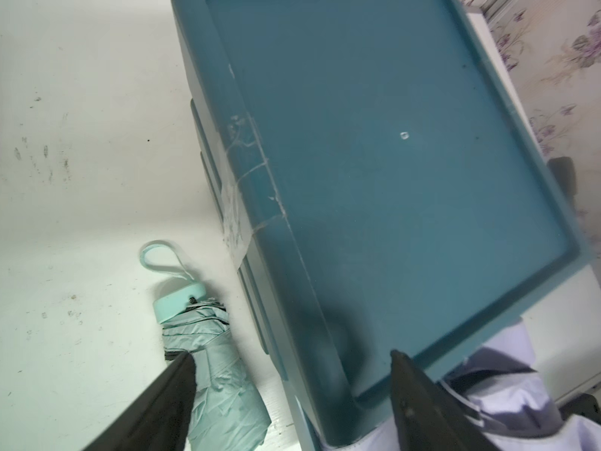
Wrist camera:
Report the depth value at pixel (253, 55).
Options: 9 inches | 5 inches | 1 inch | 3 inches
5 inches
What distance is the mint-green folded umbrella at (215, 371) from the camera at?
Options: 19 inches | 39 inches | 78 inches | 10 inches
10 inches
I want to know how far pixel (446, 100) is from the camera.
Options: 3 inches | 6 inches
6 inches
